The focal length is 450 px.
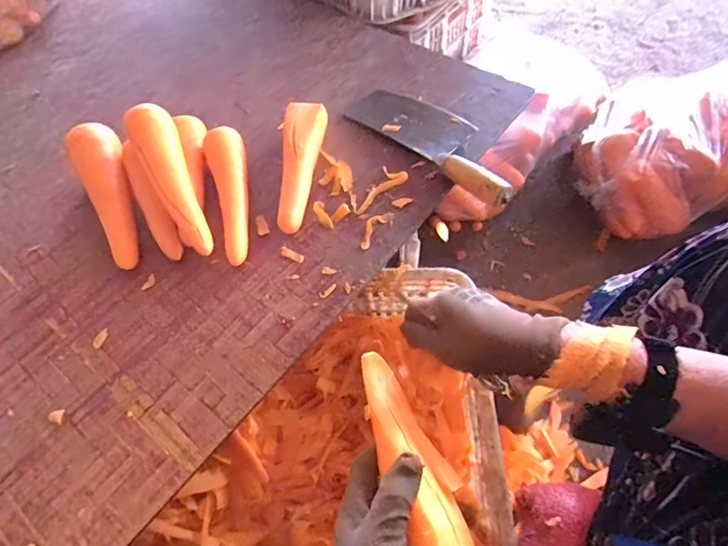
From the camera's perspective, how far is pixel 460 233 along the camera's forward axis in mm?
940

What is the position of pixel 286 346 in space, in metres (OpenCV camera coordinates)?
(-0.081, 0.076, 0.464)

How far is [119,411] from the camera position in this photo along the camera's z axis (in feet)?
1.448

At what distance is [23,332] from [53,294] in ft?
0.165

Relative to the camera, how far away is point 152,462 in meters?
0.414

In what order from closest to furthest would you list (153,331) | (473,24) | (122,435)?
(122,435) < (153,331) < (473,24)

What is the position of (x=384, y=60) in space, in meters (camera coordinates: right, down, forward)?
(0.031, -0.324, 0.682)

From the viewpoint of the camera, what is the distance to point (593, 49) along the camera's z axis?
1209 mm

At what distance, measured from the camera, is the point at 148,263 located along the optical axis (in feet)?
1.709

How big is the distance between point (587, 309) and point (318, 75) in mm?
515

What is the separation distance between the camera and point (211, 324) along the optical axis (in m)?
0.483

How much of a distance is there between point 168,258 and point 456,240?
58.5 cm

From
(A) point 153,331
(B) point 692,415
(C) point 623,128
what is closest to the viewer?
(B) point 692,415

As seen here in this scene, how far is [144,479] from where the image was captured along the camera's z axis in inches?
16.05

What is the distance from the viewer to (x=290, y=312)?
0.484m

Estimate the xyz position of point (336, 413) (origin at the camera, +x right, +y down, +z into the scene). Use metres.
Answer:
(-0.038, 0.195, 0.621)

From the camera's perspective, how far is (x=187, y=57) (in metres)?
0.724

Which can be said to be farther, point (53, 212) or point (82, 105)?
point (82, 105)

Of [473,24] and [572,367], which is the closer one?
[572,367]

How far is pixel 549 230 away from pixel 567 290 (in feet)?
0.509

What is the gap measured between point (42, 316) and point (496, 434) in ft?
1.701

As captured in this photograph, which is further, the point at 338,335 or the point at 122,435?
the point at 338,335

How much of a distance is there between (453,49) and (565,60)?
9.53 inches
